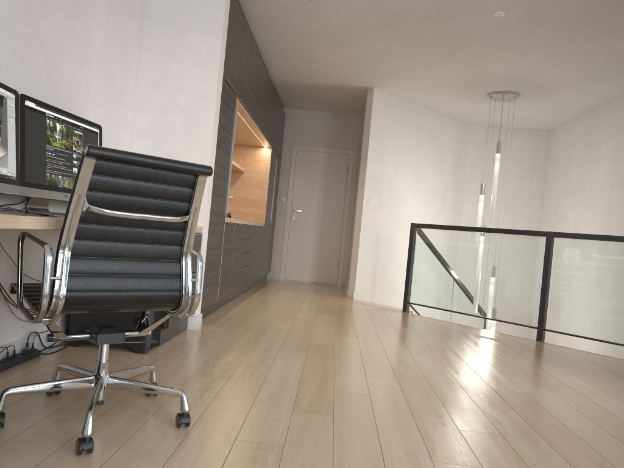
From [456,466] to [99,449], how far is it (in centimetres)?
124

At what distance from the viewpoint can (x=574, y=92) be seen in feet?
20.7

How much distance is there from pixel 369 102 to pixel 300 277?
3.00 m

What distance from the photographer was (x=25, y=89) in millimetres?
2616

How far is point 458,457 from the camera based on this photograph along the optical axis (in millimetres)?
2017

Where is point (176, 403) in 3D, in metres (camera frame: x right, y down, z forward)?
(-0.58, 0.72, 2.31)

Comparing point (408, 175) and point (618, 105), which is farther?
point (408, 175)

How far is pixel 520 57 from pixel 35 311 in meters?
5.01

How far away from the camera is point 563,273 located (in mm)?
4813

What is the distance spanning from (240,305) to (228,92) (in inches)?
82.9

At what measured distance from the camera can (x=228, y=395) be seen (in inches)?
98.1

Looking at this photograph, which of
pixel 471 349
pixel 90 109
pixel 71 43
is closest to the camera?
pixel 71 43

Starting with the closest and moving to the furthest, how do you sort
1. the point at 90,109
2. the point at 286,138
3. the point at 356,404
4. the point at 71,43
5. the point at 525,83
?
the point at 356,404
the point at 71,43
the point at 90,109
the point at 525,83
the point at 286,138

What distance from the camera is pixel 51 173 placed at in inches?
104

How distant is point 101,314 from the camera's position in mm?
3102

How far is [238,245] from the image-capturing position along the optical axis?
546cm

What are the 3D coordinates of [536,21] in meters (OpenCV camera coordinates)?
(1.85, -1.76, 4.46)

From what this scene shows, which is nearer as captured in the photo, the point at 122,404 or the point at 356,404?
the point at 122,404

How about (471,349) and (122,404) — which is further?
(471,349)

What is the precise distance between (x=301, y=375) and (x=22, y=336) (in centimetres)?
147

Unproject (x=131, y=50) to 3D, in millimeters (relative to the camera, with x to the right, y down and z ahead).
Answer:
(-1278, -1295, 3823)

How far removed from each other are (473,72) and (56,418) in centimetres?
534

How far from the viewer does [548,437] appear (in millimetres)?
2328
